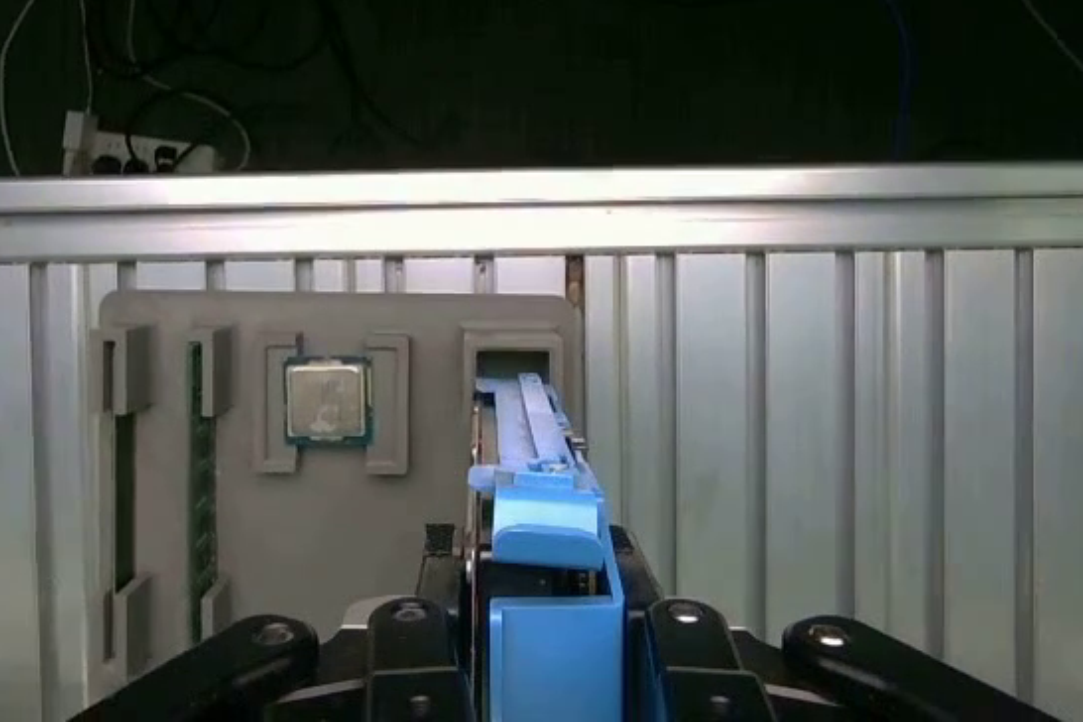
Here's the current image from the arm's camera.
To grasp the processor chip, the gripper must open about 1.4 inches.
